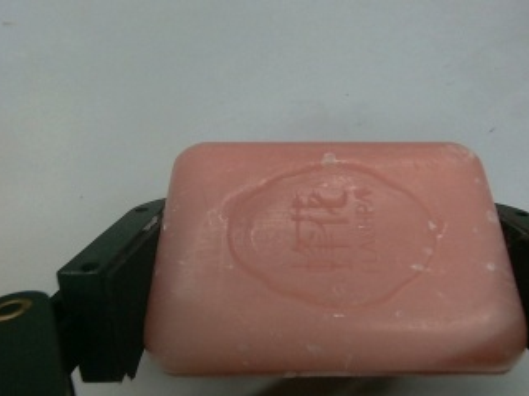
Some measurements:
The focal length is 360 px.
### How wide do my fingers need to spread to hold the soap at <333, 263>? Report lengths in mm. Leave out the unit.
45

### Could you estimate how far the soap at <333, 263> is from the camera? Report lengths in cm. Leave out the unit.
6.6

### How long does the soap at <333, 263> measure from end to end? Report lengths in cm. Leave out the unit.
6.8

